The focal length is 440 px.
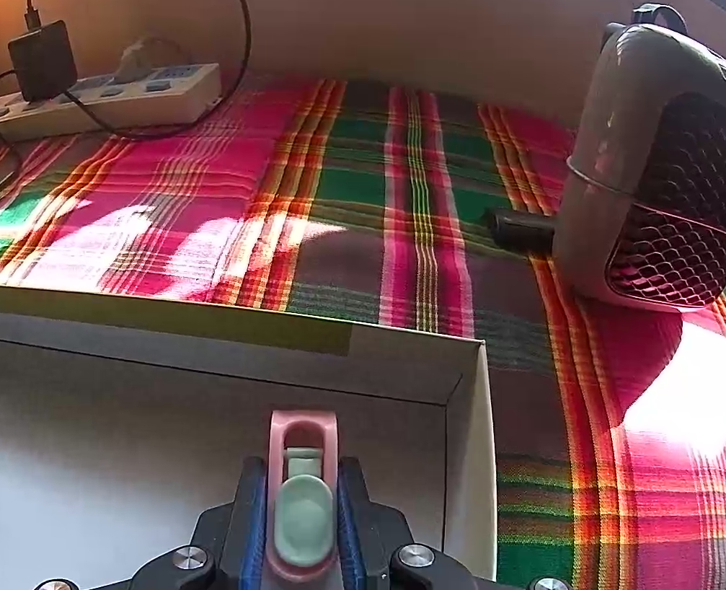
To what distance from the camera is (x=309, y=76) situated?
0.371m

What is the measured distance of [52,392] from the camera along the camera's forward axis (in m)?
0.129

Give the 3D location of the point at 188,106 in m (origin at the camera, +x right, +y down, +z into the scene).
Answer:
(-0.116, -0.138, 0.277)

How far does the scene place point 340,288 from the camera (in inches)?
7.15

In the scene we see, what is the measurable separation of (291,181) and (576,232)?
14.8 cm

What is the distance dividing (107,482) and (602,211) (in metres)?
0.207

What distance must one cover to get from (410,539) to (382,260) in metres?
0.131

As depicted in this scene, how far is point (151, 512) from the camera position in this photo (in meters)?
0.108

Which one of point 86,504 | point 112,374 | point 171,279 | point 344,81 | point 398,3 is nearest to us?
point 86,504

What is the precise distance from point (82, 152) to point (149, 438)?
0.236 m

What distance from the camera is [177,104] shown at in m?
0.273

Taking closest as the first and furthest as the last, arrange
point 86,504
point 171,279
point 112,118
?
point 86,504, point 171,279, point 112,118

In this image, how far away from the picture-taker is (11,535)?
0.300 ft

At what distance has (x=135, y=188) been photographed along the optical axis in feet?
0.730

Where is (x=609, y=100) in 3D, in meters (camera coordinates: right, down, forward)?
(0.099, -0.079, 0.144)

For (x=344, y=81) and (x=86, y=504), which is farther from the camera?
(x=344, y=81)

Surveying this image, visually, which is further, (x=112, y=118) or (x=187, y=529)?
(x=112, y=118)

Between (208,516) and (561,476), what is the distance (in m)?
0.116

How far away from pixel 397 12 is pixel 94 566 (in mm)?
413

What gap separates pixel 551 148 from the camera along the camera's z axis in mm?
323

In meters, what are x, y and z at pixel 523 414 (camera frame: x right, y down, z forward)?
(0.060, 0.041, 0.151)

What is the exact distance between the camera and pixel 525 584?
0.108m

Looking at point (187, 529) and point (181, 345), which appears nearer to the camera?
point (187, 529)
